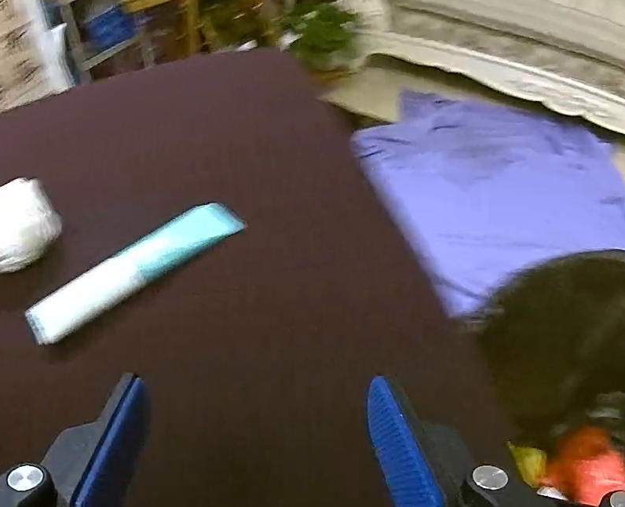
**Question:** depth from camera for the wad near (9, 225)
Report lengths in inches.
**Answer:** 7.5 inches

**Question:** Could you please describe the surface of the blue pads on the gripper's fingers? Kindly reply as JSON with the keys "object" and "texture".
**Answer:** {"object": "blue gripper pads", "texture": "ridged"}

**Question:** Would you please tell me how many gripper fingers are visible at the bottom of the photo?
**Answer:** Two gripper fingers

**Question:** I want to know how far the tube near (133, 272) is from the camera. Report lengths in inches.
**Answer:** 7.4 inches

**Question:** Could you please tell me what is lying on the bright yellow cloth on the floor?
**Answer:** The cloth on the floor is actually purple-blue rather than yellow, and nothing distinct can be seen lying on it.

